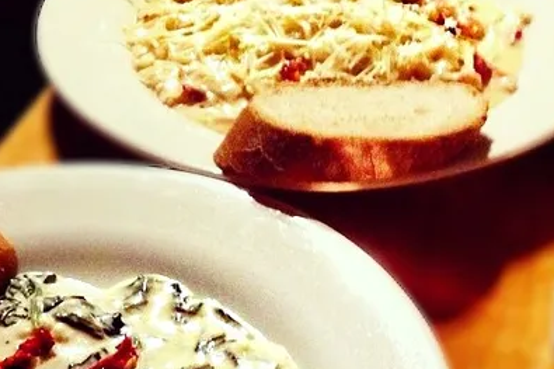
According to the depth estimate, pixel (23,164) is 0.644 metres from the camera.
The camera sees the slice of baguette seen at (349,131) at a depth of 0.597 metres.
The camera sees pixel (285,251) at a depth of 0.575 metres.
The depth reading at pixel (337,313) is 0.549 metres.
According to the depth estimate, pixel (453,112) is 0.588 metres from the camera.
